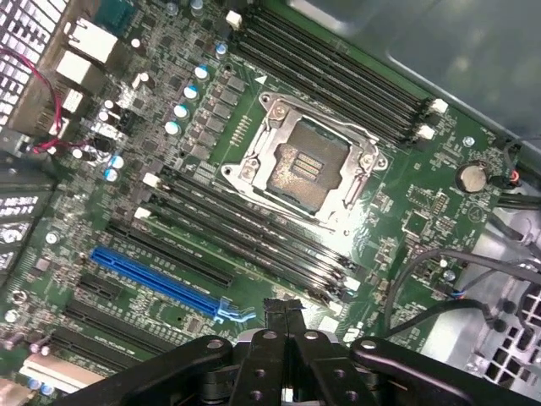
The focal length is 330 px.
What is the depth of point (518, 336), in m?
0.25
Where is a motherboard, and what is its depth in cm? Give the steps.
Pixel: (262, 162)
Edges: (48, 202), (496, 202)
Size in pixels = 496 - 48 = 448 px
True size ~ 32.2 cm
Distance from the camera = focal length * true size / size in pixels = 330 * 32.2 / 448 = 23.7 cm
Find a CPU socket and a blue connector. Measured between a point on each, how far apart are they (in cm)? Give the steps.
CPU socket: pixel (307, 164), depth ~ 23.3 cm
Blue connector: pixel (106, 257), depth ~ 21.6 cm
Offset across the image ~ 14.7 cm
Depth offset = 23.3 - 21.6 = 1.7 cm
Straight-line distance = sqrt(offset across the image**2 + depth offset**2) = sqrt(14.7**2 + 1.7**2) = 14.8 cm
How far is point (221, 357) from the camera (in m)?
0.09
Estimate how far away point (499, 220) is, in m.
0.27
